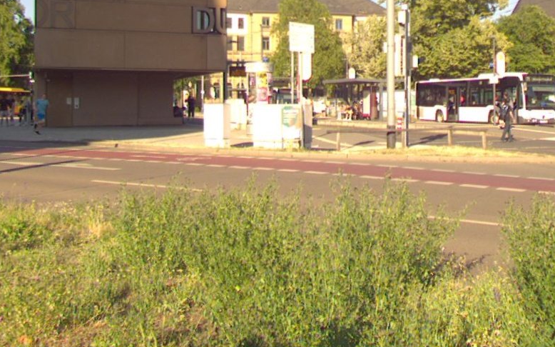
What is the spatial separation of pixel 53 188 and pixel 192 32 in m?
23.6

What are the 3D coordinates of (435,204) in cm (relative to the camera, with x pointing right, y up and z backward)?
(235, -44, -1056)

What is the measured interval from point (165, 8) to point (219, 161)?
64.7ft

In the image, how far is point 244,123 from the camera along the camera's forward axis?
3305cm

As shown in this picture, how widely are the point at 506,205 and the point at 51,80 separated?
31.5 meters

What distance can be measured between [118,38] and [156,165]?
19.3 meters

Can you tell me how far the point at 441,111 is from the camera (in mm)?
44246

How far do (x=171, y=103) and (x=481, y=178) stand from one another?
28147mm

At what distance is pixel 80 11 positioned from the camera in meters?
34.1

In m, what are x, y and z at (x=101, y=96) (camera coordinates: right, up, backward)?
(-9.22, 4.00, -38.26)

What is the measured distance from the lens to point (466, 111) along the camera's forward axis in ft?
136

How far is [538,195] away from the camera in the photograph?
11.3m

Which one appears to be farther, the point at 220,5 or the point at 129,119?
the point at 129,119

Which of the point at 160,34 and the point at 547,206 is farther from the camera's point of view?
the point at 160,34

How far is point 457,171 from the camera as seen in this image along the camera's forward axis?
14.8m

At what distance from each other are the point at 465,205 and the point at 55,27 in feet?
91.4

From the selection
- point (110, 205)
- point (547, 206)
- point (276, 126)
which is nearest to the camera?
point (547, 206)

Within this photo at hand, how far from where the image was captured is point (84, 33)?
34327 mm

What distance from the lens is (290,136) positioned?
18890 millimetres

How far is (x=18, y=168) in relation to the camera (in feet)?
56.8

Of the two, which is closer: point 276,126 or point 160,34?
point 276,126

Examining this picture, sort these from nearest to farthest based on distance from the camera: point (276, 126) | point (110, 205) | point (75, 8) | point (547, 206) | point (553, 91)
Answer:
1. point (547, 206)
2. point (110, 205)
3. point (276, 126)
4. point (75, 8)
5. point (553, 91)

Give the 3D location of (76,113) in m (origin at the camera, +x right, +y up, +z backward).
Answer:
(-10.37, 3.12, -38.00)
